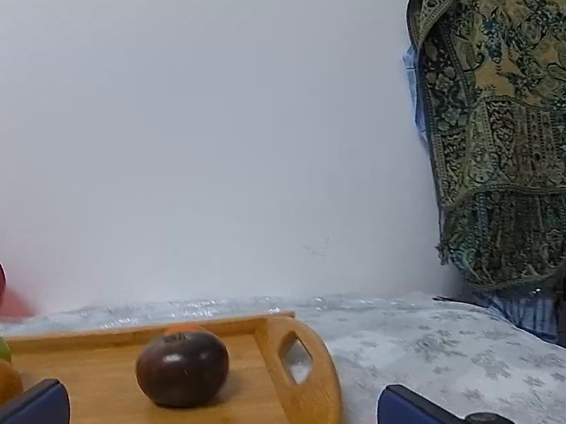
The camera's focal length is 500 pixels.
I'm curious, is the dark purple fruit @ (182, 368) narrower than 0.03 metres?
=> no
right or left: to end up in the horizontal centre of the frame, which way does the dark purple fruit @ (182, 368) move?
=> right
